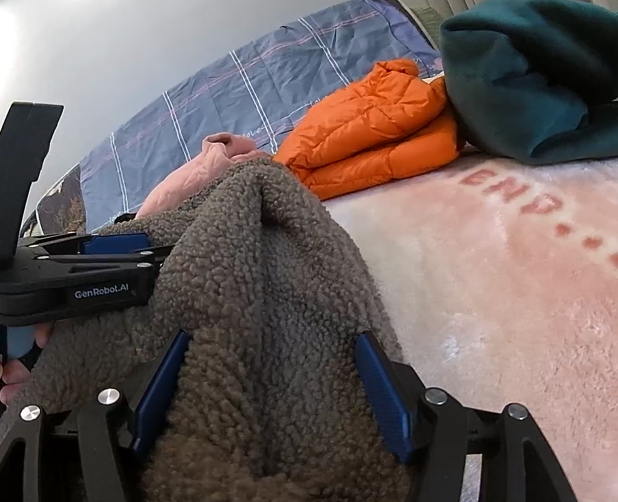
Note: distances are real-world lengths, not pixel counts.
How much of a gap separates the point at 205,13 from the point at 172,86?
0.349 metres

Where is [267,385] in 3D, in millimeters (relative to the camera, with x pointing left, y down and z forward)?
(14, 49, 101)

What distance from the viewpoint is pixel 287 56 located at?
90.2 centimetres

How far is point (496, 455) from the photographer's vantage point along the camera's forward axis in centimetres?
5.3

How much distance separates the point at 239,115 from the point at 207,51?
373mm

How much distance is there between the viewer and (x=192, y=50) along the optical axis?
0.953 metres

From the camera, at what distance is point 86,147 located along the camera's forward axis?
1.058 metres

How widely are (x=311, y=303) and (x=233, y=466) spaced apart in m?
0.076

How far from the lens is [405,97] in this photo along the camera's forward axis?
0.860 ft

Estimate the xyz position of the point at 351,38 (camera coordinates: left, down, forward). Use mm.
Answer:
(-171, -751, 869)

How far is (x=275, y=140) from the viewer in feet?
3.009

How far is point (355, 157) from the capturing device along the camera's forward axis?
0.291m

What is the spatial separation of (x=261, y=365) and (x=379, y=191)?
0.725 feet

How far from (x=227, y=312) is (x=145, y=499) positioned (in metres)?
0.071

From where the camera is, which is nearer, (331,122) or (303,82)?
(331,122)

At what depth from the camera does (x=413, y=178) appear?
273mm

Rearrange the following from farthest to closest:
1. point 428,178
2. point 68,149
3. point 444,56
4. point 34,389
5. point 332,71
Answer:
point 68,149 → point 332,71 → point 428,178 → point 444,56 → point 34,389

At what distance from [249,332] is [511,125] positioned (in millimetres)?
231

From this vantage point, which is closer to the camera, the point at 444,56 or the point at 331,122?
the point at 444,56

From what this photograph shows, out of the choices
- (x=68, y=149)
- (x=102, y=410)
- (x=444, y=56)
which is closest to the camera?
(x=102, y=410)

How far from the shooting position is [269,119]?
3.022ft

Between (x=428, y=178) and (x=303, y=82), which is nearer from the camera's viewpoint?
(x=428, y=178)

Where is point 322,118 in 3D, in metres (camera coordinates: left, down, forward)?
(-0.017, -0.143, 0.304)
